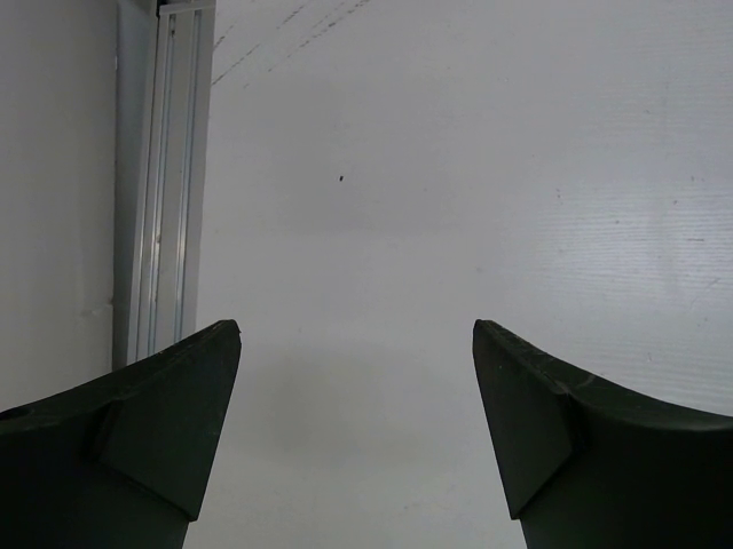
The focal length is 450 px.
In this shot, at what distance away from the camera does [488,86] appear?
351 millimetres

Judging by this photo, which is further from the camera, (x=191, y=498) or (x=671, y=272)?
(x=671, y=272)

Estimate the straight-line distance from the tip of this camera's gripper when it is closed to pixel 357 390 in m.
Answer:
0.23

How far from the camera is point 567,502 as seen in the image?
0.08m

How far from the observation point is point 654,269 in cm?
31.5

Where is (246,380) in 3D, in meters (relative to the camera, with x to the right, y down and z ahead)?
(-0.106, 0.086, 0.387)

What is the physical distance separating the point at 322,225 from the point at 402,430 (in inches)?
7.04

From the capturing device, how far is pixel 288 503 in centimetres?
37.2

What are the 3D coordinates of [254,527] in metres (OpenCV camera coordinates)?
(-0.098, 0.210, 0.377)

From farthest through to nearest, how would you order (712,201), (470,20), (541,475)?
(470,20)
(712,201)
(541,475)

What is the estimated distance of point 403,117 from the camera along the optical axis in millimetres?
366

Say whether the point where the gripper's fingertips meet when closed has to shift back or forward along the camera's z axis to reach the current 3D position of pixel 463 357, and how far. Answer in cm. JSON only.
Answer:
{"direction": "forward", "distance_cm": 19.4}

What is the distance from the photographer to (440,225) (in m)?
0.35

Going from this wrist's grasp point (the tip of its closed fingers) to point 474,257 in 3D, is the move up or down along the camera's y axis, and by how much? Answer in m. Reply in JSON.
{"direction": "up", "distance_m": 0.034}

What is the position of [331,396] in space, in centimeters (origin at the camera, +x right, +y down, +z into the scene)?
(-3.1, 9.5, 36.8)

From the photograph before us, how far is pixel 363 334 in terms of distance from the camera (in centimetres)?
36.4

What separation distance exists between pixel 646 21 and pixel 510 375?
1.141 feet

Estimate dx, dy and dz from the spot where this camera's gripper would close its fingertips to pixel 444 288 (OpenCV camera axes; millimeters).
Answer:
(64, -10, 201)

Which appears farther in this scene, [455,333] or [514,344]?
[455,333]

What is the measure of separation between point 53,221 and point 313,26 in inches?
12.00

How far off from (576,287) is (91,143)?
493 millimetres

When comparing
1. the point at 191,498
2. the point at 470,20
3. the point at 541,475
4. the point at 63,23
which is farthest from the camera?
the point at 63,23

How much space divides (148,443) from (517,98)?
34.7cm

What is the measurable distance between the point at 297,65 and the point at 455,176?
0.17 m

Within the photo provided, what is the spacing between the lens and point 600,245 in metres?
0.33

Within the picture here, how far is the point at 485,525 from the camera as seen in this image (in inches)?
13.10
